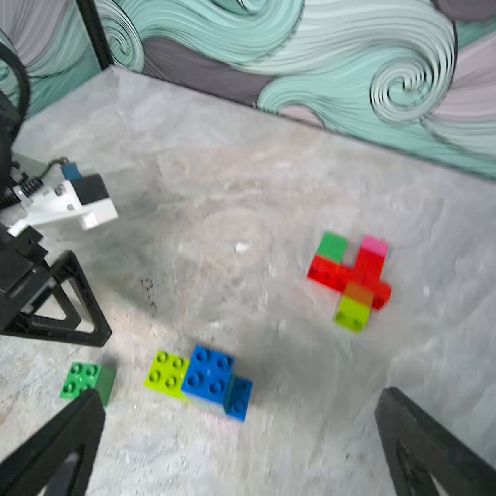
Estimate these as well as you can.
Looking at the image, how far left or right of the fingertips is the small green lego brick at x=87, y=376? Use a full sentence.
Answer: The arm's lateral step to align the jaws with the small green lego brick at x=87, y=376 is 155 mm left.
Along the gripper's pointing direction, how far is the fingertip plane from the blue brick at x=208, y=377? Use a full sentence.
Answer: Only counting the approach direction, the blue brick at x=208, y=377 is forward of the fingertip plane by 87 mm.
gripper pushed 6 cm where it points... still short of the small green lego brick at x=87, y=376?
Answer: Yes
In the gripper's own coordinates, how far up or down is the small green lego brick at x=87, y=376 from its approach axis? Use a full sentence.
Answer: The gripper's vertical error to the small green lego brick at x=87, y=376, expressed in its own frame, is 156 mm down.
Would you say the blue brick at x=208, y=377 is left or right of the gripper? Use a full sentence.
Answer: The side of the gripper that the blue brick at x=208, y=377 is on is the left.
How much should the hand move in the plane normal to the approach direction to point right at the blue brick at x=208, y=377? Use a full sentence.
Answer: The alignment correction needed for the blue brick at x=208, y=377 in the tool frame is 21 mm left and 93 mm down.
